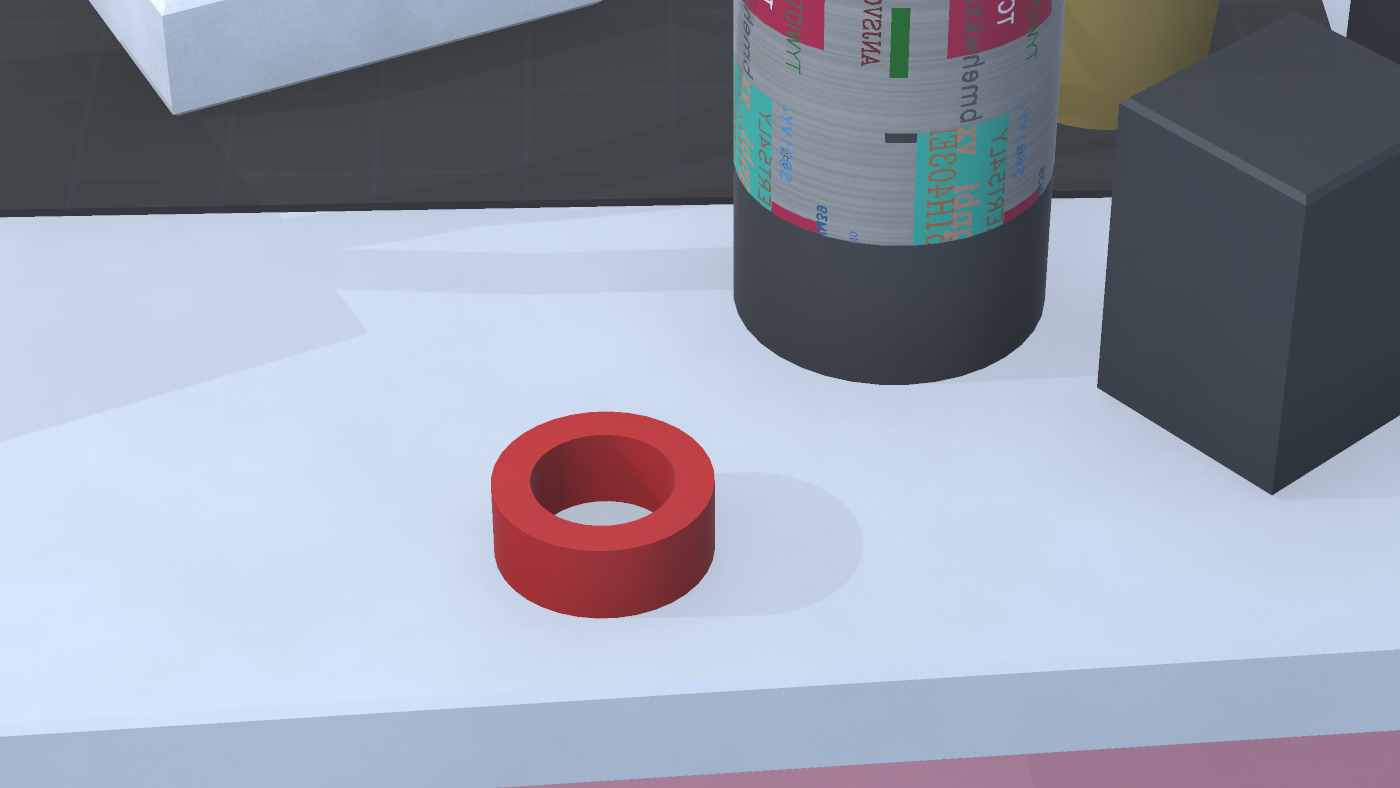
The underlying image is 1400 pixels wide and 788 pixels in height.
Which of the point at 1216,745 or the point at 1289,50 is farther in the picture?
the point at 1216,745

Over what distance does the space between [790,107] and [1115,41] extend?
132 millimetres

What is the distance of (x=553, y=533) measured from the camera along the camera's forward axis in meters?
0.78

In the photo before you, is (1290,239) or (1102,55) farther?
(1102,55)

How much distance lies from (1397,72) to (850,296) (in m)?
0.13

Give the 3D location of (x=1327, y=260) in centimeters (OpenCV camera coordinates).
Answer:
(13.6, -2.9, 78.3)

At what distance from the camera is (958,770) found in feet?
6.28

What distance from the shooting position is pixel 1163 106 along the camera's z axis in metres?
0.80

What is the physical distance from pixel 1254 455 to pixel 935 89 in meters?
0.11

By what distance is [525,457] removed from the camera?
2.619 ft

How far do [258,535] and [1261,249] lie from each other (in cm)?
23.1

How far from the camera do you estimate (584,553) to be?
0.77 m

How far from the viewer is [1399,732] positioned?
1936 mm

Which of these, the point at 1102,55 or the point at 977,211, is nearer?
the point at 977,211

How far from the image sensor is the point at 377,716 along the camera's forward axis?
764 mm

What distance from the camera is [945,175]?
816 mm

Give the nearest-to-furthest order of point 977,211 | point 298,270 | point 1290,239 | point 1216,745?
point 1290,239 < point 977,211 < point 298,270 < point 1216,745

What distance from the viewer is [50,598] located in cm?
79.0

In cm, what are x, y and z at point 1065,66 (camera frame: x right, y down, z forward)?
(9.3, -8.4, 92.3)

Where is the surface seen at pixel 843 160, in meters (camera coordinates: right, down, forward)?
(0.032, -0.053, 0.815)

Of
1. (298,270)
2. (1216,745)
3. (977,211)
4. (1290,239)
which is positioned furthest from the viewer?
(1216,745)

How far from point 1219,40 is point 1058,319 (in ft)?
0.44

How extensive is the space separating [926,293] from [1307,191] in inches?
4.08
